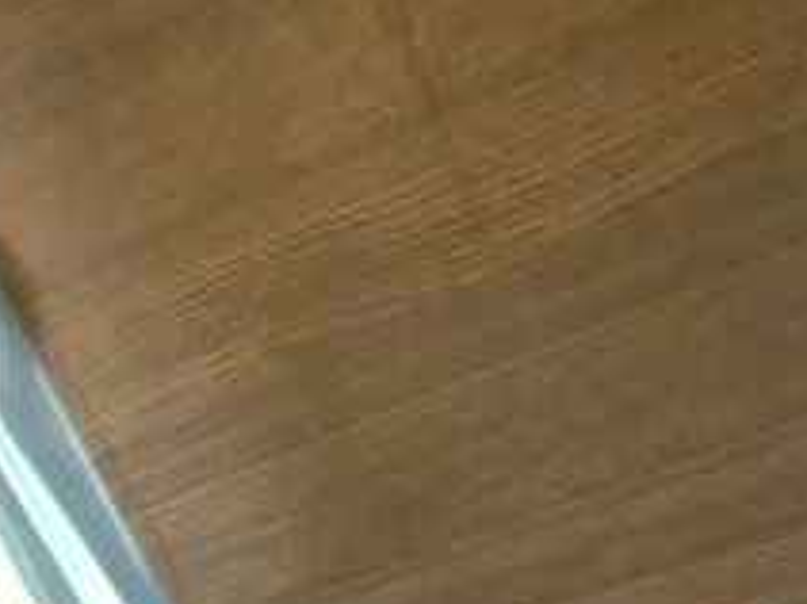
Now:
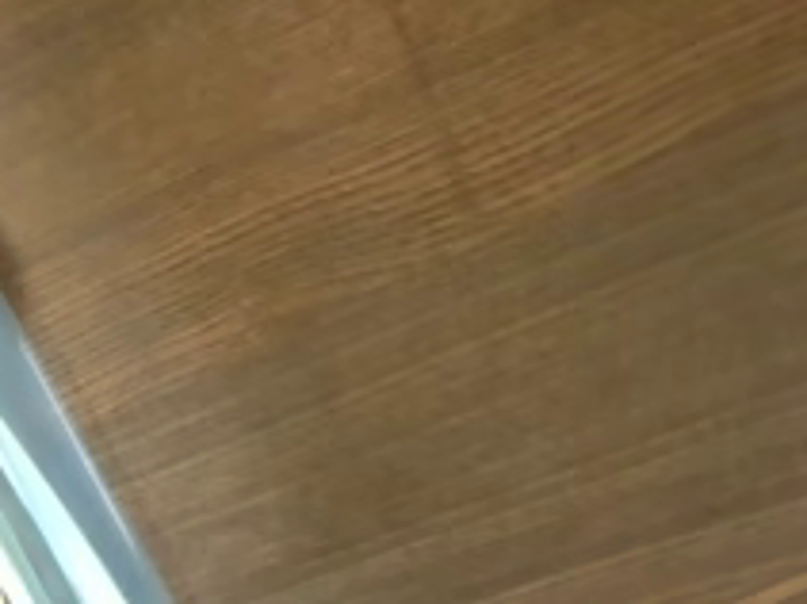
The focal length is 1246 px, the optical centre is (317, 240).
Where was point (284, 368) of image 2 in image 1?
[298, 397]
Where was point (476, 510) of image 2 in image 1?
[488, 539]
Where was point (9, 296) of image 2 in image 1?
[25, 324]
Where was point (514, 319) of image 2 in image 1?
[526, 348]
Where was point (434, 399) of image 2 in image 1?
[446, 428]
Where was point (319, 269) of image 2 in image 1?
[332, 298]
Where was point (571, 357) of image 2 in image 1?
[583, 387]
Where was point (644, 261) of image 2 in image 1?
[656, 292]
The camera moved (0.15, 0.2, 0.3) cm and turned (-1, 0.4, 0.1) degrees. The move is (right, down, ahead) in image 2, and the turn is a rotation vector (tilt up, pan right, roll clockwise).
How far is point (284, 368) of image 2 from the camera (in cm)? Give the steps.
Match in image 1: (298, 397)
Lens distortion: small
With the camera's turn undone = (298, 397) rotated by (1, -0.4, -0.1) degrees = (290, 375)
Disparity in y = 375 - 368 = 7 px, too small to triangulate
Depth ≈ 36.2 cm
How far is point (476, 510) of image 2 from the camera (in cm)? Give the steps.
Match in image 1: (488, 539)
Lens distortion: small
With the camera's turn undone = (488, 539) rotated by (1, -0.4, -0.1) degrees = (479, 516)
Disparity in y = 516 - 510 = 6 px, too small to triangulate
Depth ≈ 34.9 cm
